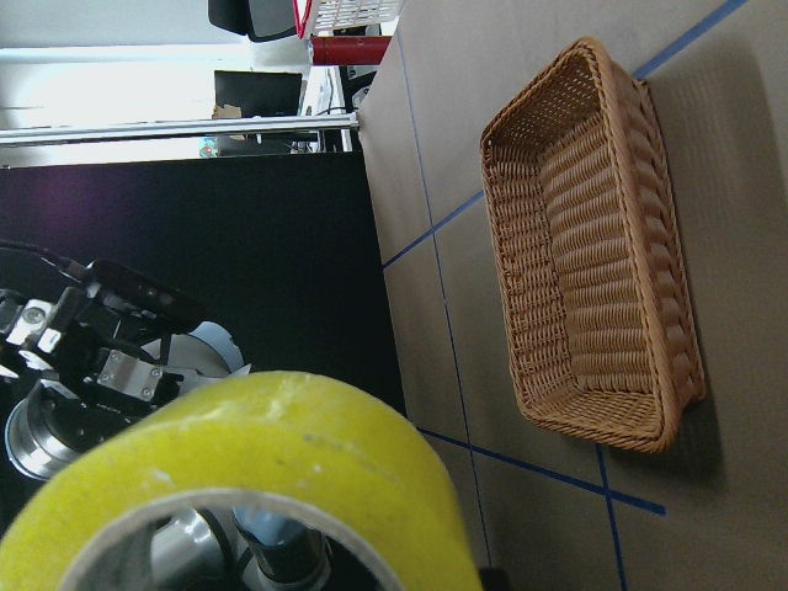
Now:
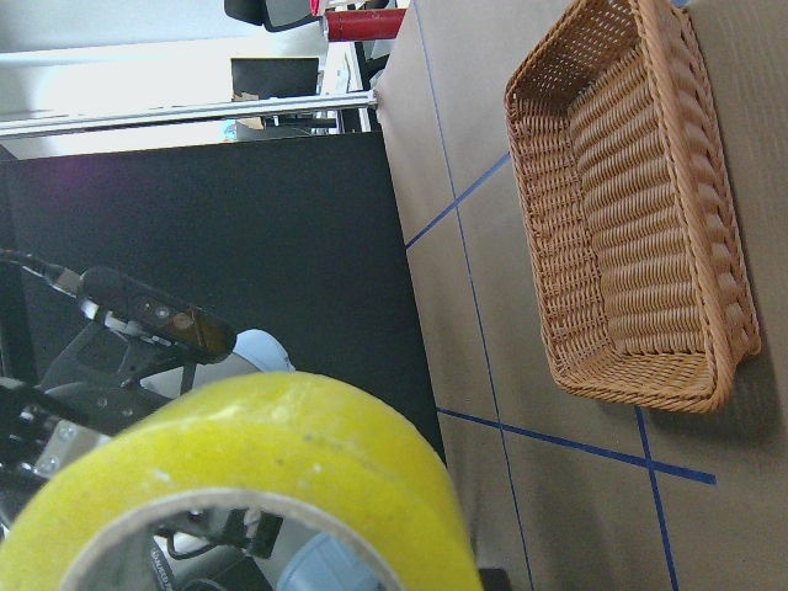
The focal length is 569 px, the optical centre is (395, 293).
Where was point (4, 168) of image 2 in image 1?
out of view
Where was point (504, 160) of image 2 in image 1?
[479, 196]
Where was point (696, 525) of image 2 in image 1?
[647, 551]
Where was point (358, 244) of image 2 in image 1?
[337, 262]
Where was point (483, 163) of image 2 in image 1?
[459, 195]
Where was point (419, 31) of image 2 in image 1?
[402, 65]
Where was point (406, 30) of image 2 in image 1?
[390, 61]
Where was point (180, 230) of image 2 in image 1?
[160, 244]
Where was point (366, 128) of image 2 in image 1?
[347, 147]
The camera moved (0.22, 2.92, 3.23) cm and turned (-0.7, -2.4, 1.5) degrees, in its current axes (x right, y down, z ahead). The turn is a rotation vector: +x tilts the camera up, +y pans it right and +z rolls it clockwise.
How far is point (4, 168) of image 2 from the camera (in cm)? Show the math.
In image 1: out of view, so can't triangulate
Depth ≈ 126.0 cm
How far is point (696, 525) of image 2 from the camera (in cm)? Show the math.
In image 1: (647, 551)
Lens distortion: small
Corrected for the turn = (647, 551) rotated by (0.7, 2.4, -1.5) degrees = (681, 541)
Parallax in y = 541 - 525 = 16 px
Pixels from centre = 541 - 293 = 248 px
Depth = (focal length × move down - pixels from centre × move ahead) / parallax = (569 × 2.92 - 248 × 3.23) / 16 = (1661.48 - 801.04) / 16 = 860.44 / 16 = 53.8 cm
